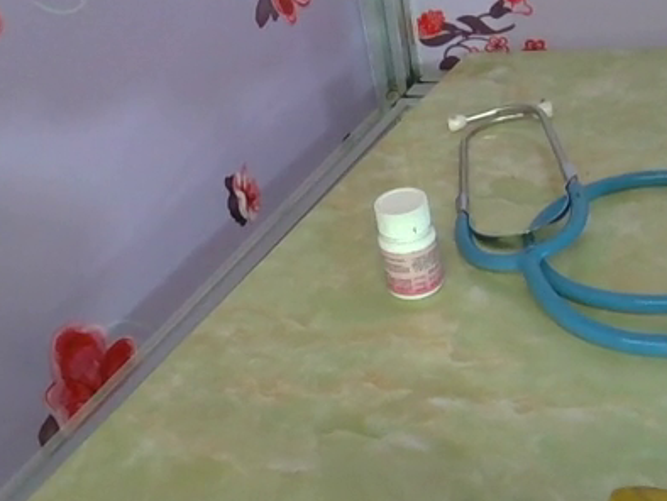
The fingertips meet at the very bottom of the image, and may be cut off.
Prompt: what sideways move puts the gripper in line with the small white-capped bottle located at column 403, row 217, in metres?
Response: 0.062 m to the right

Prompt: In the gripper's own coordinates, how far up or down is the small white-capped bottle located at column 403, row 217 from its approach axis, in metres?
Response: 0.057 m down

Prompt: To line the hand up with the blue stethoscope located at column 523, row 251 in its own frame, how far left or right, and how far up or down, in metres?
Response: 0.124 m to the right / 0.076 m down

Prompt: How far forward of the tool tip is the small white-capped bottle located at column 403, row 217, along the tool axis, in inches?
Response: ~8.6 in

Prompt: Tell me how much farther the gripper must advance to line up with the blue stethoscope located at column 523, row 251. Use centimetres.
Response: ~22.1 cm

